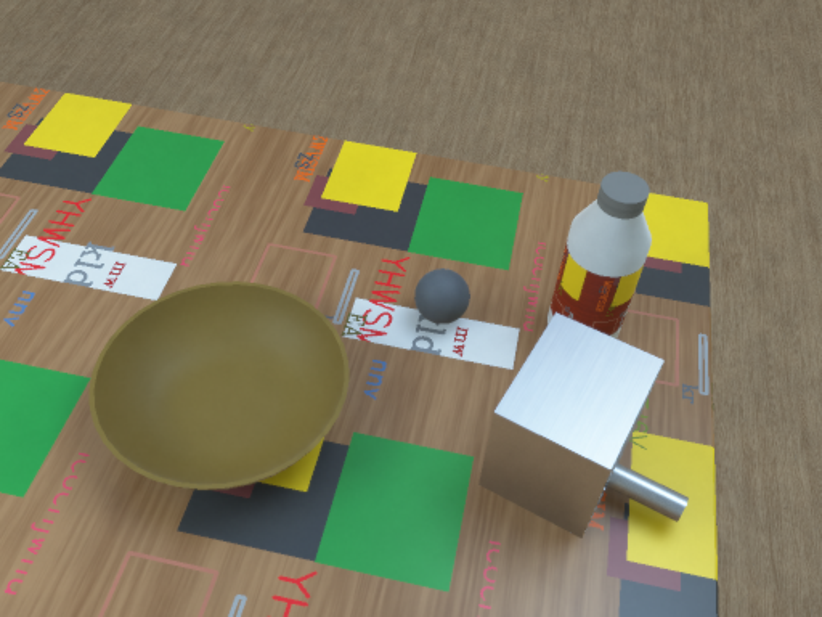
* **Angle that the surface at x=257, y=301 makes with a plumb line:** 32 deg
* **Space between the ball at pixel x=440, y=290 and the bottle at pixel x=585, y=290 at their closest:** 0.06 meters
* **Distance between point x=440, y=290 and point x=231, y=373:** 0.15 meters
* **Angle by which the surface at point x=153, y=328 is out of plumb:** 36 deg
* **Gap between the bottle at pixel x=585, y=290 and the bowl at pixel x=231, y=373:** 0.16 meters
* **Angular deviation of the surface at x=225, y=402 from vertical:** 90 deg
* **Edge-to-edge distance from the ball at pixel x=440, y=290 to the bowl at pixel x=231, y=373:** 0.07 meters
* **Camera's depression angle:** 49 deg
